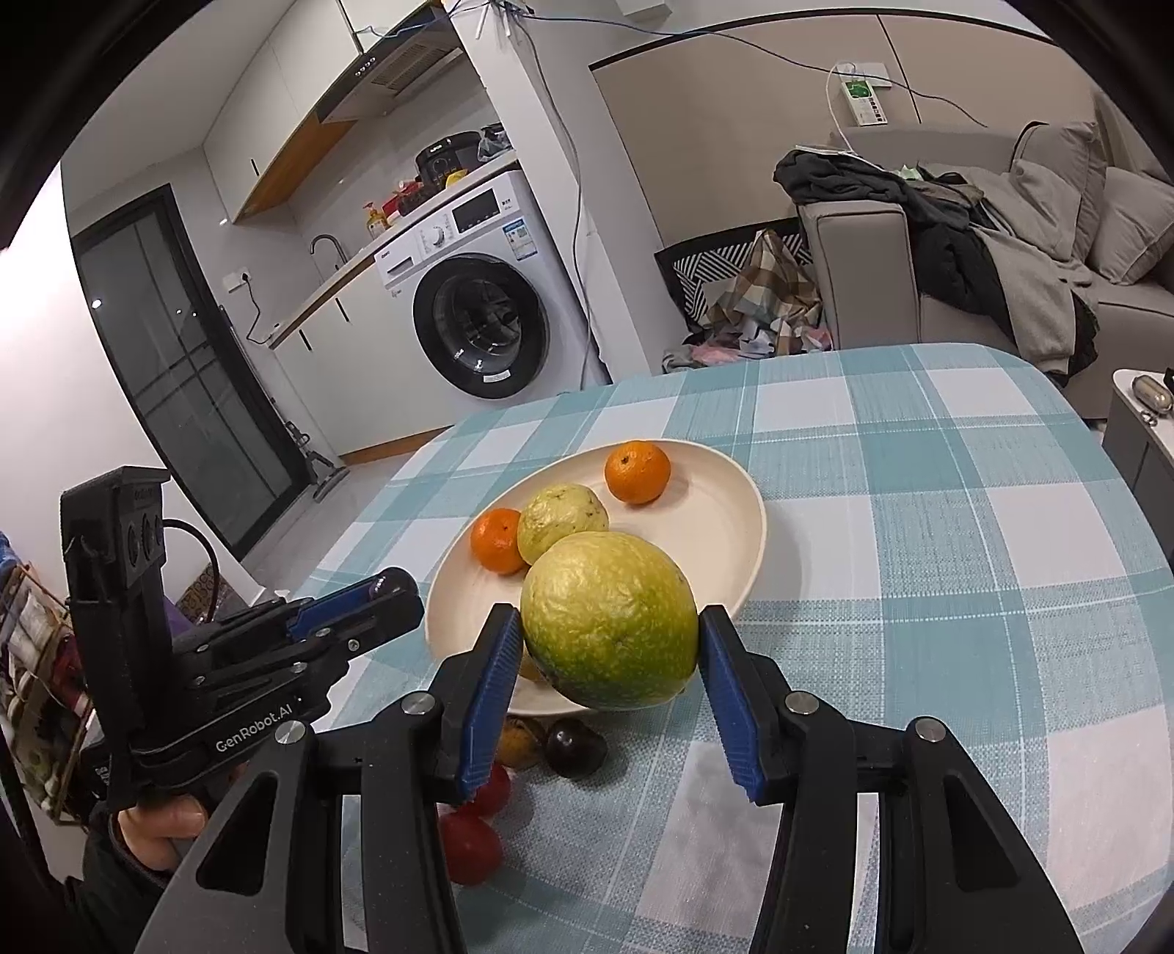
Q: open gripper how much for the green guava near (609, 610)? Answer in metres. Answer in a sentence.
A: For the green guava near (609, 610), the width is 0.044 m.
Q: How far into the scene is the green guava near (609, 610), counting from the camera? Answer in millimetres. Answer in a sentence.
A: In camera coordinates, the green guava near (609, 610) has a depth of 102 mm.
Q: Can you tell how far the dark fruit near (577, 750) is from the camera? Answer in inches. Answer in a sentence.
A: From the lens, the dark fruit near (577, 750) is about 6.0 in away.
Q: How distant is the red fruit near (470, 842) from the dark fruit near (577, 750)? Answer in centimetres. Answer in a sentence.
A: A straight line from the dark fruit near (577, 750) to the red fruit near (470, 842) would be 5.6 cm long.
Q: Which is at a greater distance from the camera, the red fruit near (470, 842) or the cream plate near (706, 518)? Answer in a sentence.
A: When the red fruit near (470, 842) and the cream plate near (706, 518) are compared by camera distance, the farther is the cream plate.
